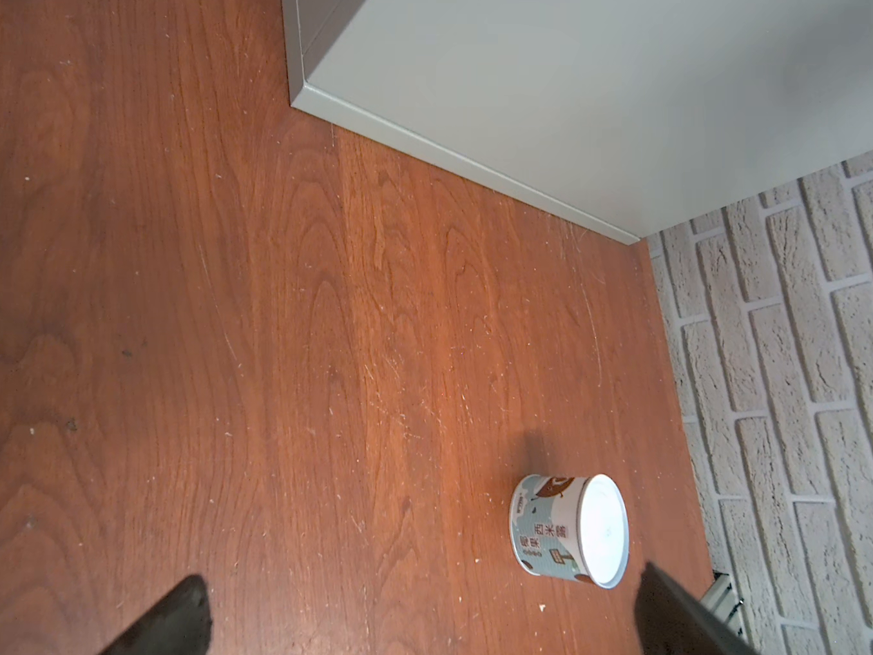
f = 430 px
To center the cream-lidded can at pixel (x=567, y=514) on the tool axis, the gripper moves 10.6 centimetres to the right and 15.8 centimetres down.
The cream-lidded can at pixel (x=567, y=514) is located 25.4 centimetres from the end effector's fingertips.
